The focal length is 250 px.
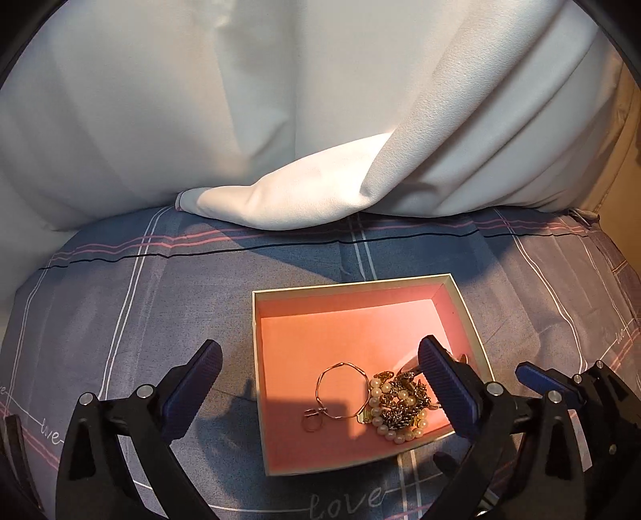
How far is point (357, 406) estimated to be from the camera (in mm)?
192

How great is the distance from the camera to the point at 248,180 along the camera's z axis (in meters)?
0.323

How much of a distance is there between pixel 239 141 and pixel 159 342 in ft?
0.836

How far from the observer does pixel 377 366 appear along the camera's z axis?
21.7cm

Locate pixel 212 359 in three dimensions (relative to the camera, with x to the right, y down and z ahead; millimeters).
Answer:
(-48, 40, 98)

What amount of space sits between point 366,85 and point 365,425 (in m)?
0.297

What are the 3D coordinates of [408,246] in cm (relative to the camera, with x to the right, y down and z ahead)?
(11.6, -3.0, 31.0)

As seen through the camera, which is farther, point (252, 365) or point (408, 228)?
point (408, 228)

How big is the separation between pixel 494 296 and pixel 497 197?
0.128 meters

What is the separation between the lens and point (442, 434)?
14.5 centimetres

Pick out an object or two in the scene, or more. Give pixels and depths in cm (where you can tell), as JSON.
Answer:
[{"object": "white curtain", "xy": [301, 140], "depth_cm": 25.0}, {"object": "blue plaid bedspread", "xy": [120, 320], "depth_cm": 22.2}, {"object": "thin gold hoop bracelet", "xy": [341, 390]}, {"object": "shallow pink-lined box", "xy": [353, 294], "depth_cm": 23.0}]

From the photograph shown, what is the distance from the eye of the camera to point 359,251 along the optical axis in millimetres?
306

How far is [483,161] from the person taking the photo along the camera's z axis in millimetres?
176

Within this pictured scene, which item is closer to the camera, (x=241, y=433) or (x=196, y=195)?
(x=241, y=433)

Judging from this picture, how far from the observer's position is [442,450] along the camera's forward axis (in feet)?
0.530

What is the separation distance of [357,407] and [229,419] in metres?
0.114

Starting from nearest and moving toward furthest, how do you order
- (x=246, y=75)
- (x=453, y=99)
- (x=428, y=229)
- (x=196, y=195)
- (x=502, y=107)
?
(x=453, y=99), (x=502, y=107), (x=246, y=75), (x=196, y=195), (x=428, y=229)

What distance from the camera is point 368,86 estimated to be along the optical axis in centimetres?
16.8
